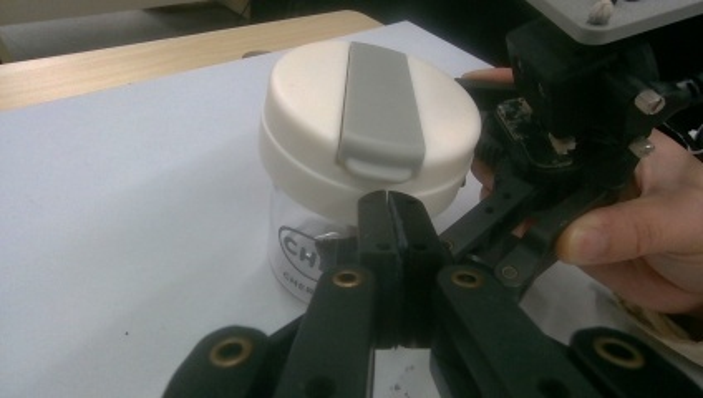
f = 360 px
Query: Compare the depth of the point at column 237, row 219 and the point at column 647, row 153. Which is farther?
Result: The point at column 237, row 219.
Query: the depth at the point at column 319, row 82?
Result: 118 mm.
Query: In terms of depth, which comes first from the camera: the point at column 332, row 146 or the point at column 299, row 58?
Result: The point at column 332, row 146.
